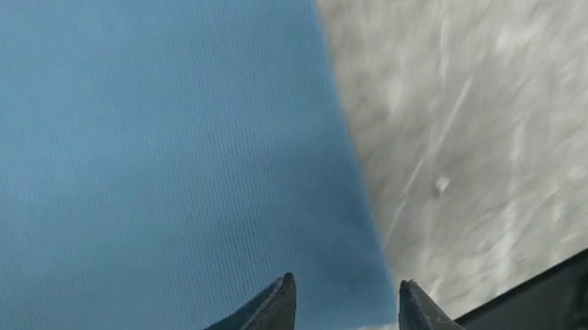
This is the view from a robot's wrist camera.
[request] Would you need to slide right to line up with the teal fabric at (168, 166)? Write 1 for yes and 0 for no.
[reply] 0
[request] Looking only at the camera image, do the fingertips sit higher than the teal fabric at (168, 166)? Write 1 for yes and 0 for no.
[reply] 0.
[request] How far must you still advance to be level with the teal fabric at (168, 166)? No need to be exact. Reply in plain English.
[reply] The approach-axis offset between the TCP and the teal fabric at (168, 166) is 0.06 meters.
